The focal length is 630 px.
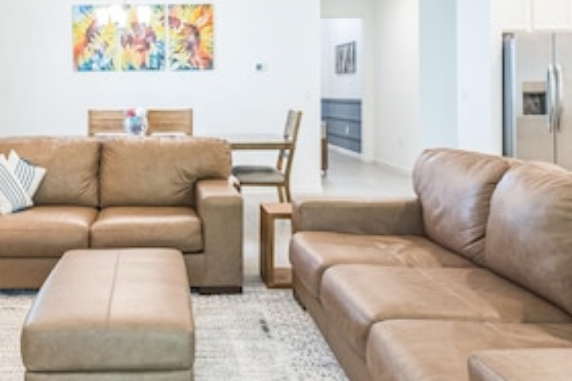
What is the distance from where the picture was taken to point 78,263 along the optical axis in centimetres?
271

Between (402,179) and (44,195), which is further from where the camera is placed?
(402,179)

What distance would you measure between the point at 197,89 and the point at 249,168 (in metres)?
1.76

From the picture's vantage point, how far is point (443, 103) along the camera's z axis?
324 inches

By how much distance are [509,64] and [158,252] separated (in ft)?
16.2

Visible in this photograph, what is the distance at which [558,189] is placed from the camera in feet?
8.16

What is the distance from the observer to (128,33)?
6740mm

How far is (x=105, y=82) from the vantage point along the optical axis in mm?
6799

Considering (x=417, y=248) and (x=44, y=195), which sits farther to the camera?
(x=44, y=195)

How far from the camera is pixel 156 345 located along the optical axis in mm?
2092

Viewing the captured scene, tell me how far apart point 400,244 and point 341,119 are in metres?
8.35

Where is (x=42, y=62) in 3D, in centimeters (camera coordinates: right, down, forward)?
(-275, -142, 662)

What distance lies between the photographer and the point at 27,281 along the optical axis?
3405mm

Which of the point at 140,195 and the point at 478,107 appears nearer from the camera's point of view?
the point at 140,195

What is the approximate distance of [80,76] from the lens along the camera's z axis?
6.74 m

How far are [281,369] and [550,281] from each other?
1.05 metres

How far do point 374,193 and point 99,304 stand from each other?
534cm

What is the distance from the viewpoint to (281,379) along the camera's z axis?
8.73ft

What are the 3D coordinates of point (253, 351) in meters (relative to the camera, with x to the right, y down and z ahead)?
(-0.17, 0.69, 2.90)

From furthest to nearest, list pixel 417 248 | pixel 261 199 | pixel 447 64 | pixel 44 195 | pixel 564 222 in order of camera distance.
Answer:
pixel 447 64 > pixel 261 199 > pixel 44 195 > pixel 417 248 > pixel 564 222

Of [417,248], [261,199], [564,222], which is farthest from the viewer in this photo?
[261,199]

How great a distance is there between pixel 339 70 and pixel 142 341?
32.8ft

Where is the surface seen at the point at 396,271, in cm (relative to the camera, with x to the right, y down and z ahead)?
(41, 31, 272)
